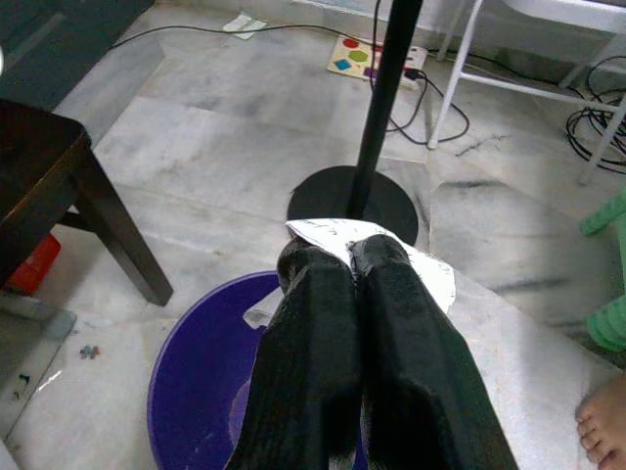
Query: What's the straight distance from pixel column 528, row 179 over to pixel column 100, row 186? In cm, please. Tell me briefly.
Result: Looks like 95.1cm.
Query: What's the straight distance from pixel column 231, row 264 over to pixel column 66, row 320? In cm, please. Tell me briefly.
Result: Looks like 31.6cm.
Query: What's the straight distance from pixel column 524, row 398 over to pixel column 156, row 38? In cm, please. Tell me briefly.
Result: Looks like 128.7cm.
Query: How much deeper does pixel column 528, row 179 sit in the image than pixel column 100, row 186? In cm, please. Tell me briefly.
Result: 50.8cm more distance.
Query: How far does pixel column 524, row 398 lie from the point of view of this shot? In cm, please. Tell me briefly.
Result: Looks like 72.2cm.
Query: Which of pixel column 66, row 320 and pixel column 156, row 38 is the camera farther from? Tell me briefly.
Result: pixel column 156, row 38
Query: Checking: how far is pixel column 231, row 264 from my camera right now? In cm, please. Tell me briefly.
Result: It's roughly 81.3cm from the lens.
